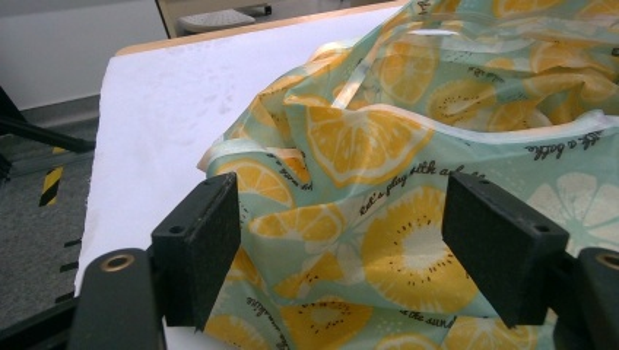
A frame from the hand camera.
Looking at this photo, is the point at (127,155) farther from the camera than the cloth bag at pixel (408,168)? Yes.
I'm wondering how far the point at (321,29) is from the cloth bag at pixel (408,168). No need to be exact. A straight line from the cloth bag at pixel (408,168) to the point at (321,29) would be 399 millimeters long.
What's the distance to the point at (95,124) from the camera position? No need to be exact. Looking through the camera, the point at (95,124) is about 1287 millimeters away.
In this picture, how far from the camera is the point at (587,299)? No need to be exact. The estimated depth of the point at (587,299) from the camera is 53 millimeters.
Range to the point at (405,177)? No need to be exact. The distance between the lens and the point at (405,177) is 114 millimeters.
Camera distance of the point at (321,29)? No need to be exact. Seen from the camera, the point at (321,29) lies at a depth of 455 millimeters.
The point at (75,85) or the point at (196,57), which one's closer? Of the point at (196,57) and the point at (75,85), the shallower in depth is the point at (196,57).
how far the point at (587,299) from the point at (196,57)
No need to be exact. Between the point at (587,299) and the point at (196,57), the distance is 437 millimeters.
